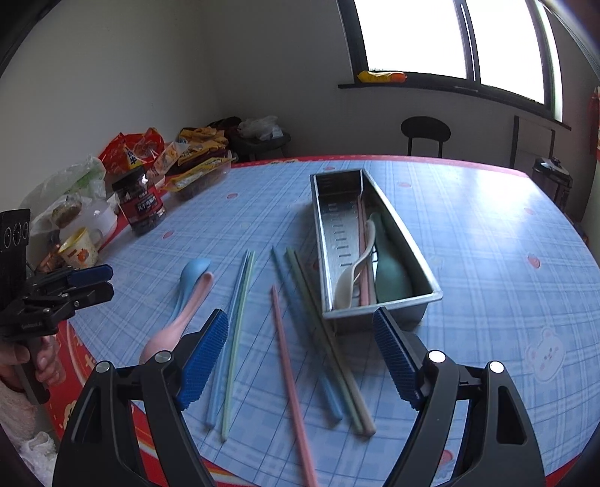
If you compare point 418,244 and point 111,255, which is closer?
point 418,244

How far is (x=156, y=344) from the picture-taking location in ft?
0.615

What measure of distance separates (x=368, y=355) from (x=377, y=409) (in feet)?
0.161

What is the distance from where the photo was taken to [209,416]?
14.5cm

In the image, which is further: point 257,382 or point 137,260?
point 137,260

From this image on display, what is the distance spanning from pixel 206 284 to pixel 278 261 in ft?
0.305

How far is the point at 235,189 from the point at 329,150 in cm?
90.4

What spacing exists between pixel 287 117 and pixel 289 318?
1278 millimetres

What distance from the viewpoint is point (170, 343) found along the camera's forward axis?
0.645 feet

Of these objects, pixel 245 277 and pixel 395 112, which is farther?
pixel 395 112

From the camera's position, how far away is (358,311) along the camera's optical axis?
16.2cm

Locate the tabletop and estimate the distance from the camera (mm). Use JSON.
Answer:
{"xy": [488, 240], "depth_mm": 237}

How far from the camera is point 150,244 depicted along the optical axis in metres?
0.396

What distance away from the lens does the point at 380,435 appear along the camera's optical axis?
117 mm

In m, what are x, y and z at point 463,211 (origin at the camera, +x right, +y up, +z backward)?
(0.262, 0.059, -0.296)

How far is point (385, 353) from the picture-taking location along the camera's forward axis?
9.2cm

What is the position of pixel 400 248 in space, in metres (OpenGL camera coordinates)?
(0.109, 0.001, -0.230)

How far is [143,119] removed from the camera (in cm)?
76.4
